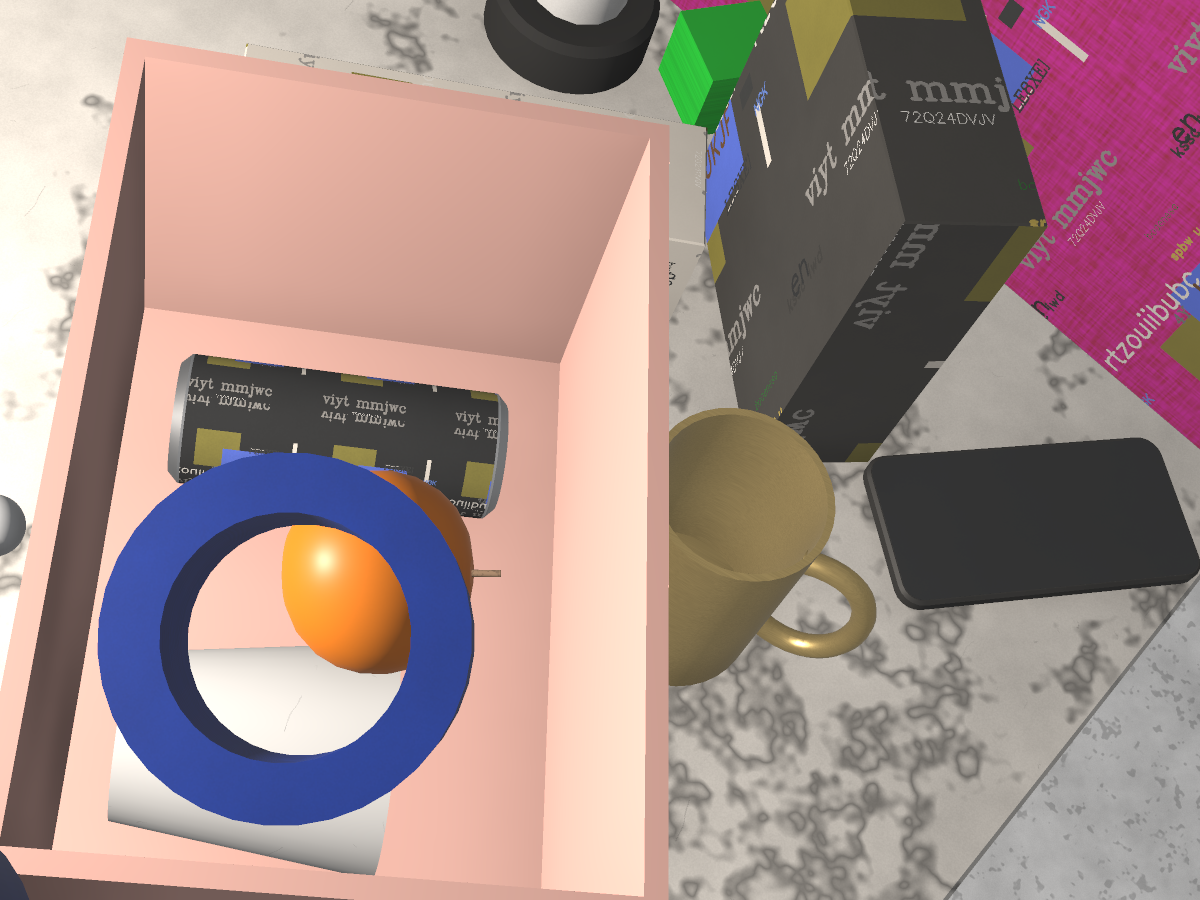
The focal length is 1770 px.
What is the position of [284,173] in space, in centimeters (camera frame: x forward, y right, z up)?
(68.8, -12.2, 10.7)

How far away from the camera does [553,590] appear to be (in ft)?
2.457

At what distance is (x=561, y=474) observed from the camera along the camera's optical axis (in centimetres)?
76.6

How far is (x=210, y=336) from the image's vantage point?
77.4 cm

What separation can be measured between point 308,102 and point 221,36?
0.230m

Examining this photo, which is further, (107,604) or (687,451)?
(687,451)

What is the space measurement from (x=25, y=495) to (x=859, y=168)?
1.182ft

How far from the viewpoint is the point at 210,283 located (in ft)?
2.479

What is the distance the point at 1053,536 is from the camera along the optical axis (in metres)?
0.817

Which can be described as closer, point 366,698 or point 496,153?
point 366,698

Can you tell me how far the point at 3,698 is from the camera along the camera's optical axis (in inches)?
20.17

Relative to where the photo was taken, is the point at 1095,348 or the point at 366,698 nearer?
the point at 366,698

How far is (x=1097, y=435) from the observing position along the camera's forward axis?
33.87 inches

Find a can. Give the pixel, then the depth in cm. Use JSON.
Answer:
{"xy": [340, 425], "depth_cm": 70.9}

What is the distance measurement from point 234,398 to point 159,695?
193 millimetres

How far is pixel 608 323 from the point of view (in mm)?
701

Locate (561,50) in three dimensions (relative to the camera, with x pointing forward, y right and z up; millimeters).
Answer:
(856, -19, 193)

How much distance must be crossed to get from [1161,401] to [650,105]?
46.7 cm

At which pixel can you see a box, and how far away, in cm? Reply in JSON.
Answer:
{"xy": [862, 210], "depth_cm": 67.9}
